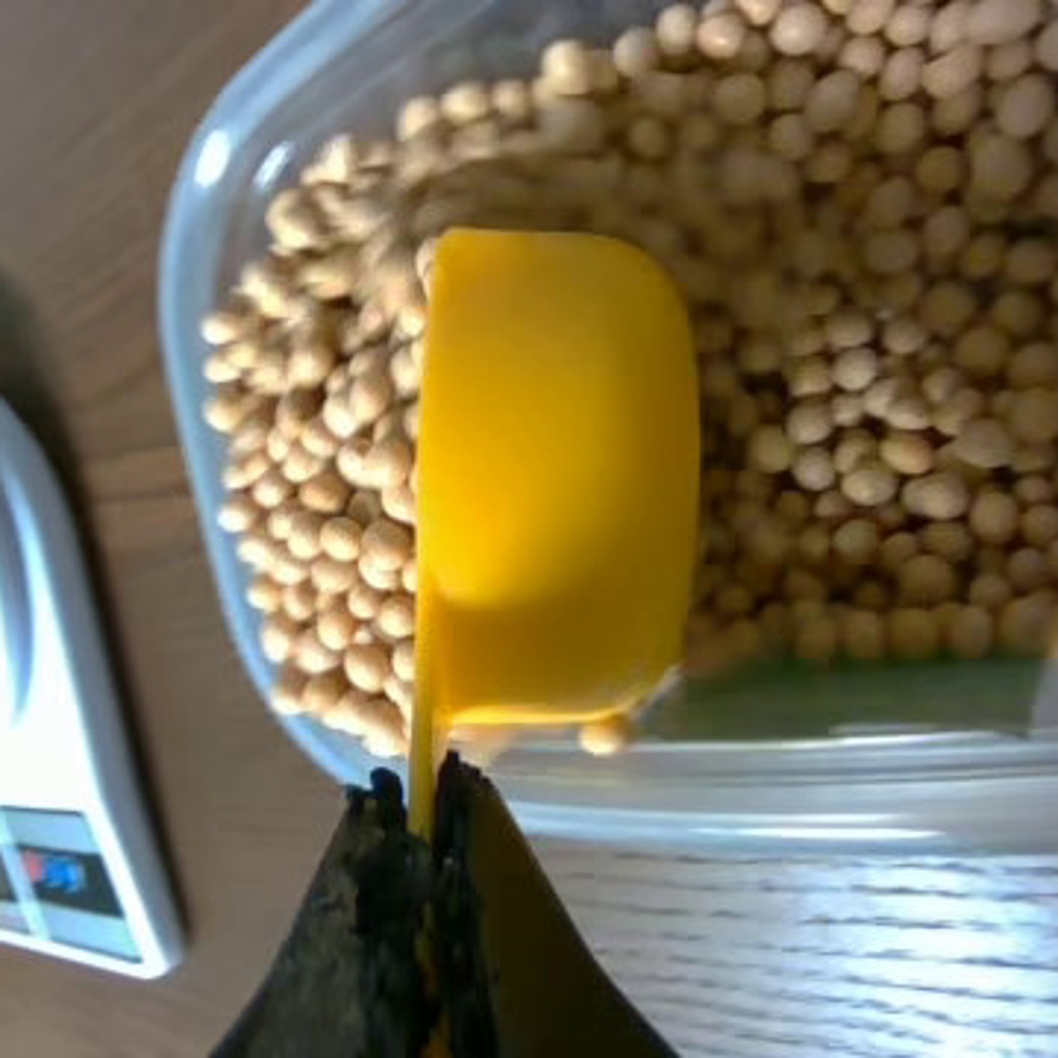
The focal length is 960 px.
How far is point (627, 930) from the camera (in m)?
0.210
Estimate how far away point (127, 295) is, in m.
0.286
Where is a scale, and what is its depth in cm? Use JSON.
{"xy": [24, 797], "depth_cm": 33.3}
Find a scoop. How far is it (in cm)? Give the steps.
Location: (559, 398)
Edges: (551, 724), (564, 237)
Apparent size = sqrt((564 - 551)^2 + (724 - 237)^2) = 487 px
Actual size ≈ 5.7 cm
Distance from the camera = focal length * actual size / apparent size = 960 * 5.7 / 487 = 11.2 cm
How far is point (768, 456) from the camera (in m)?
0.127
